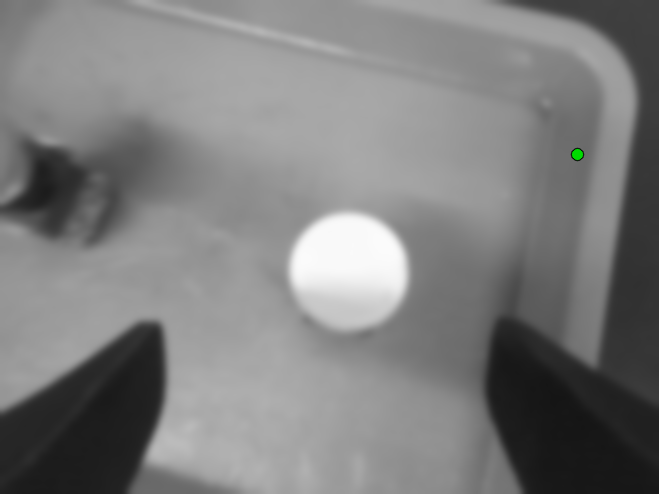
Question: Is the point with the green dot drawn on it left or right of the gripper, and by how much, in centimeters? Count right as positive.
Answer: 11.7

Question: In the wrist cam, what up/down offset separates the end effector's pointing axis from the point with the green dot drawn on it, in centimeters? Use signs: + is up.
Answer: 2.0

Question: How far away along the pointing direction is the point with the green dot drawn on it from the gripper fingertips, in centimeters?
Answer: 13.0

